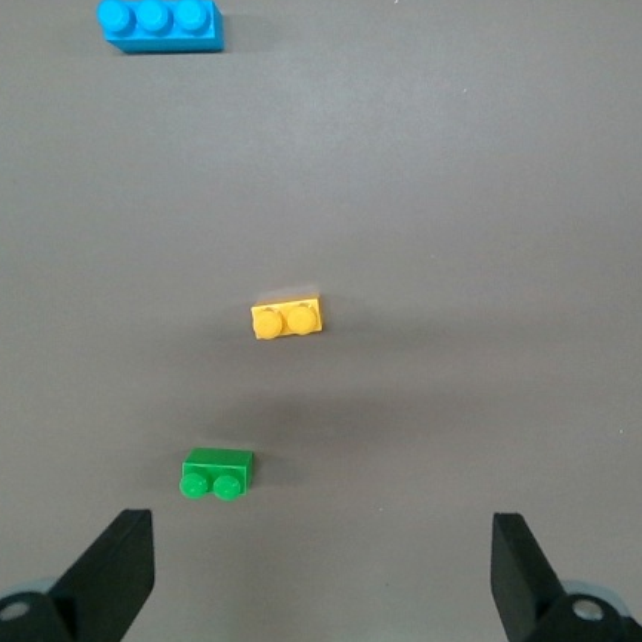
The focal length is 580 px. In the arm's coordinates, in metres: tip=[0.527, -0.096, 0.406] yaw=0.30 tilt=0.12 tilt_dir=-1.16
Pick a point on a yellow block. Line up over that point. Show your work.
Yellow block: pixel (295, 316)
Spot straight below the gripper: (345, 282)
Offset right in the image ≈ -0.045 m
Offset up in the image ≈ -0.023 m
Image right, in the arm's axes = (cos(yaw), sin(yaw)) = (cos(0.30), sin(0.30)) = (0.955, 0.296)
Image up, in the arm's axes = (-sin(yaw), cos(yaw)) = (-0.296, 0.955)
Move = offset right × image right + offset up × image up = -0.045 × (0.955, 0.296) + (-0.023) × (-0.296, 0.955) = (-0.036, -0.035) m
New position = tip + move = (0.527, -0.096) + (-0.036, -0.035) = (0.491, -0.131) m
Distance to move = √((-0.036)² + (-0.035)²) = 0.050 m
Lined up to begin with (within 0.02 m)? 0.050 ≥ 0.02, so no
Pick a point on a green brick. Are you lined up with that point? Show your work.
Green brick: pixel (220, 472)
Spot straight below the gripper: (345, 282)
Offset right in the image ≈ -0.126 m
Offset up in the image ≈ -0.177 m
Image right, in the arm's axes = (cos(yaw), sin(yaw)) = (cos(0.30), sin(0.30)) = (0.955, 0.296)
Image up, in the arm's axes = (-sin(yaw), cos(yaw)) = (-0.296, 0.955)
Move = offset right × image right + offset up × image up = -0.126 × (0.955, 0.296) + (-0.177) × (-0.296, 0.955) = (-0.068, -0.206) m
New position = tip + move = (0.527, -0.096) + (-0.068, -0.206) = (0.459, -0.302) m
Distance to move = √((-0.068)² + (-0.206)²) = 0.217 m
Lined up (within 0.02 m)? 0.217 ≥ 0.02, so no
